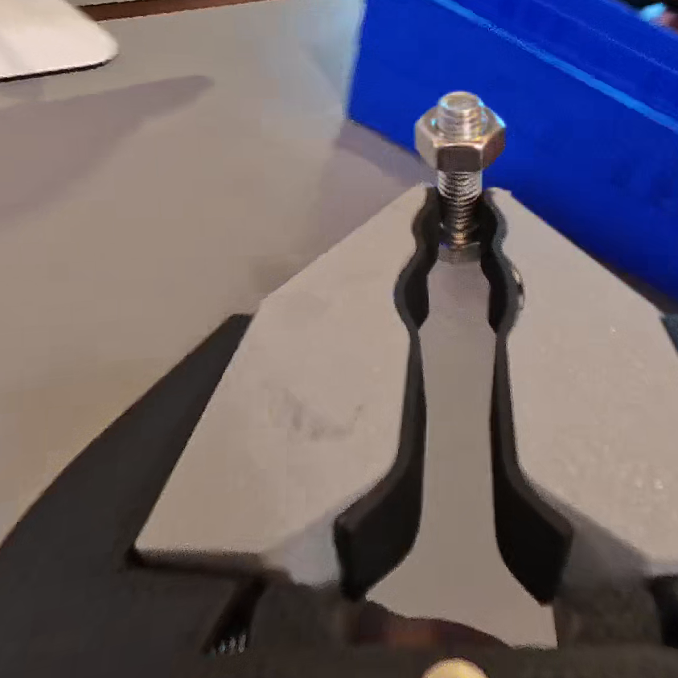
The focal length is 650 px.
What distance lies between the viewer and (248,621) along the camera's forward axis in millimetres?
68

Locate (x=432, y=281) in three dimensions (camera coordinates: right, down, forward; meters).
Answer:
(0.053, -0.033, 0.338)

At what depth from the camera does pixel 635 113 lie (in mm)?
309

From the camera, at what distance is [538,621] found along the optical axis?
0.23m

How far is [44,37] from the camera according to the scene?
0.39 metres

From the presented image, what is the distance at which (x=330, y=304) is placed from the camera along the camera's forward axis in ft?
0.33

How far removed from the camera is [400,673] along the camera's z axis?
0.06 metres

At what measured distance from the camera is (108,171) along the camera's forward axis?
1.088ft

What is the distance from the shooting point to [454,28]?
1.112ft

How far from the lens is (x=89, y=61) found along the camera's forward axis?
38.5cm
